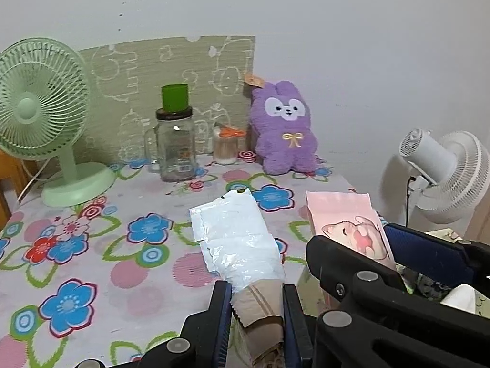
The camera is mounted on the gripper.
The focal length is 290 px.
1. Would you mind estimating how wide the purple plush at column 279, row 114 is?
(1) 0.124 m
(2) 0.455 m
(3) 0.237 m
(1) 0.124 m
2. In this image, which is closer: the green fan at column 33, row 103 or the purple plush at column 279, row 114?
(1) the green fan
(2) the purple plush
(1) the green fan
